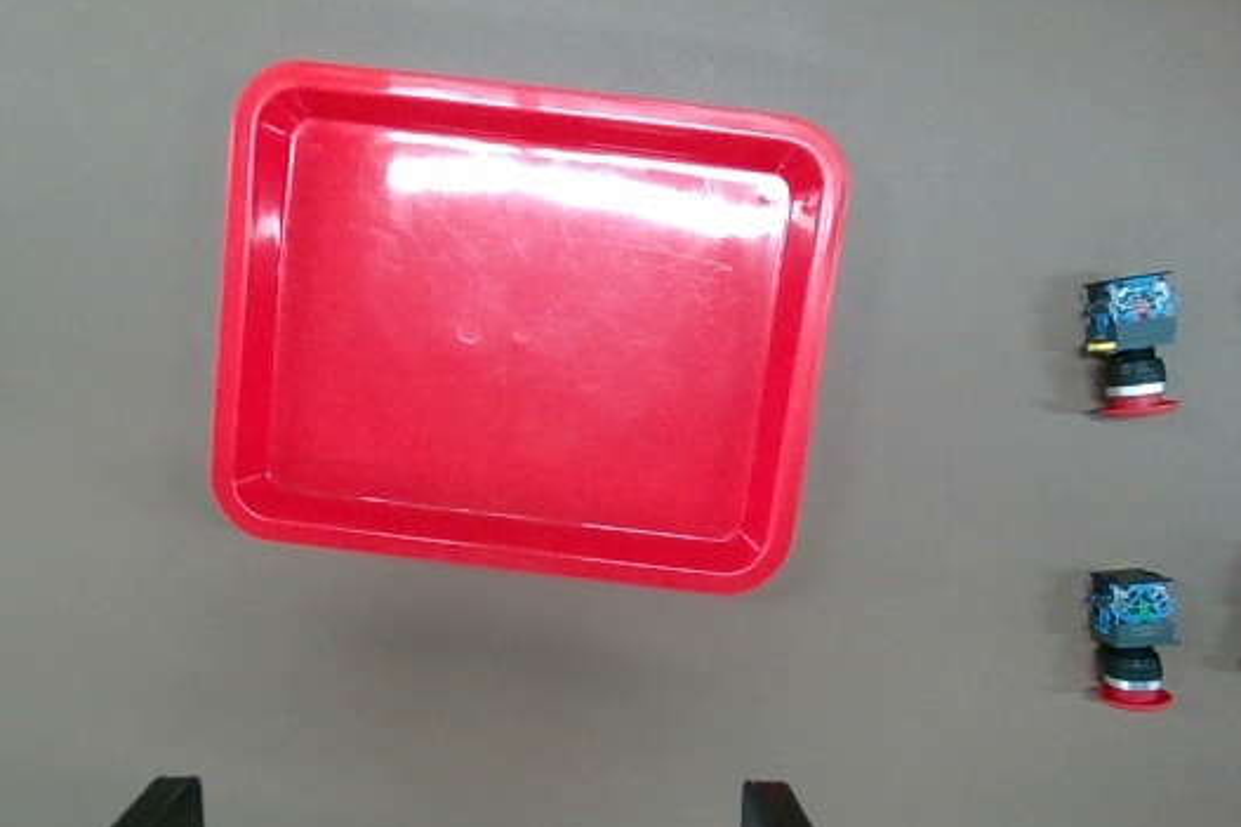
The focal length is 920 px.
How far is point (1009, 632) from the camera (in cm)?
55.3
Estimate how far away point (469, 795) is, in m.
0.578
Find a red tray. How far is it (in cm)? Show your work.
Pixel: (528, 314)
Endpoints: (223, 292), (817, 362)
Apparent span = √((817 - 223)² + (362 - 292)²) = 598 px
Real span ≈ 33.0 cm
Depth = focal length · real span / apparent span = 920 · 33.0 / 598 = 50.8 cm
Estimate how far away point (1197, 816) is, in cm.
56.7
